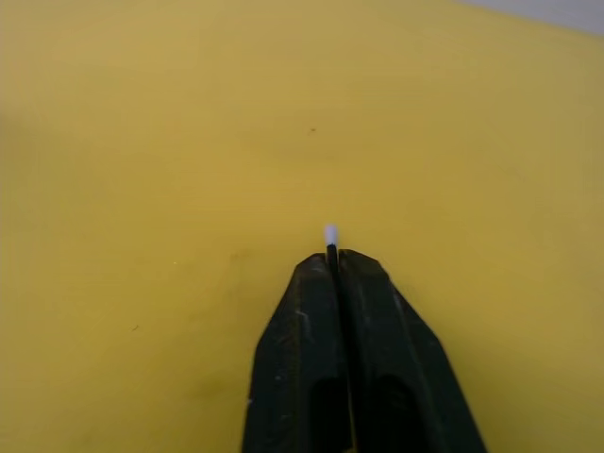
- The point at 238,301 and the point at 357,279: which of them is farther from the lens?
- The point at 238,301.
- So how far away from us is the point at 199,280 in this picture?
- 10.7 cm.
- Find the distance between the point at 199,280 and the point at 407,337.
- 6.3 cm.
